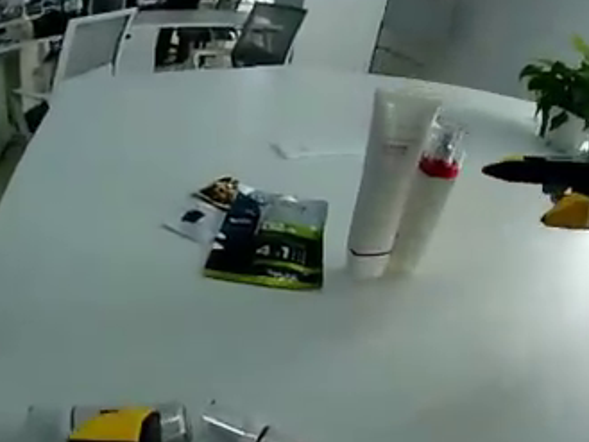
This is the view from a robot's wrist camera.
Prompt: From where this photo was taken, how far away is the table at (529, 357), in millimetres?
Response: approx. 294 millimetres

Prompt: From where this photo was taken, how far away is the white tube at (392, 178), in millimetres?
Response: approx. 307 millimetres

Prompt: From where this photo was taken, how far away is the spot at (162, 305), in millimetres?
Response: approx. 321 millimetres

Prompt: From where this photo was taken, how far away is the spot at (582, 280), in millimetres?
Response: approx. 401 millimetres

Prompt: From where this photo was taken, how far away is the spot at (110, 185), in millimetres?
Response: approx. 475 millimetres

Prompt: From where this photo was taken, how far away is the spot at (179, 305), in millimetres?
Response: approx. 322 millimetres

